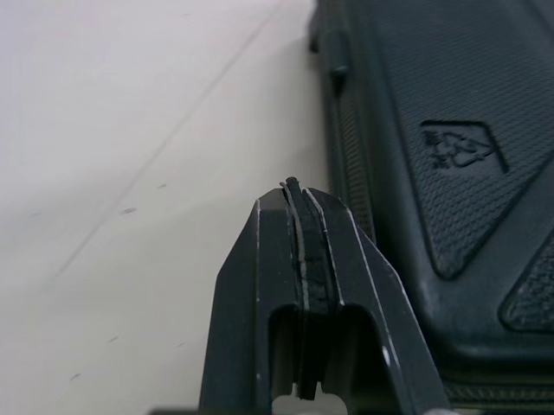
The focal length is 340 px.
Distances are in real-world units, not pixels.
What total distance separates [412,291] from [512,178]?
0.05 meters

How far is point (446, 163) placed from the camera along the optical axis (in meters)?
0.10

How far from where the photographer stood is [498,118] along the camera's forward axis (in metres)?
0.11

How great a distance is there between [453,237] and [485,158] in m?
0.03

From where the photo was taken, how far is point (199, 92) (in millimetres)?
192

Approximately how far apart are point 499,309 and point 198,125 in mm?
149

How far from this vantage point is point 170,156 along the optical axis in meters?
0.16

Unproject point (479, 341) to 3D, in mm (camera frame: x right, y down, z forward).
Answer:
(41, 27, 67)

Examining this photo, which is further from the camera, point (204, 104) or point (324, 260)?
point (204, 104)

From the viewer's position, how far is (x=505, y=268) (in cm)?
7.6

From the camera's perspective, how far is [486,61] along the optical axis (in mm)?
128

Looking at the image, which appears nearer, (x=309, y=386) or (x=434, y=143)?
(x=309, y=386)

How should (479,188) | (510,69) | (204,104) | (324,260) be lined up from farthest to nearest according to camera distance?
(204,104), (510,69), (479,188), (324,260)

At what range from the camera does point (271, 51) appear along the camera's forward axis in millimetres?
215

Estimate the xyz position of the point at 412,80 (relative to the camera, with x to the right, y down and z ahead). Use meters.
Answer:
(0.048, -0.045, 0.121)

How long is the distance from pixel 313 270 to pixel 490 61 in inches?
4.73

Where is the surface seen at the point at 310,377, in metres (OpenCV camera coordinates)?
(0.006, 0.032, 0.063)

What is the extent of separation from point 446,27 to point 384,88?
2.00 inches

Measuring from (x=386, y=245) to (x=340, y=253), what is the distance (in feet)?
0.09

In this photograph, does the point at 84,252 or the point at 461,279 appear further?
the point at 84,252

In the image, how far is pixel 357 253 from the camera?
0.210 feet

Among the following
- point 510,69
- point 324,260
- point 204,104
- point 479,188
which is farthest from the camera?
point 204,104

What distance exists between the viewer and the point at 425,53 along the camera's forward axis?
130mm
